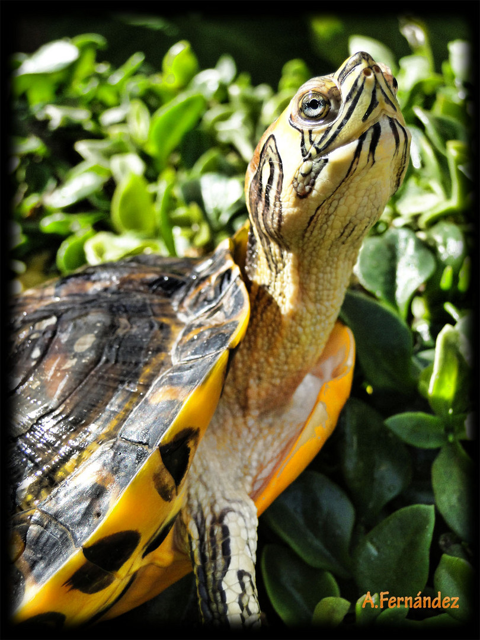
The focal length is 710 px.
Need depth of the turtle from the camera. (in inches) Just the number. -> 5.6
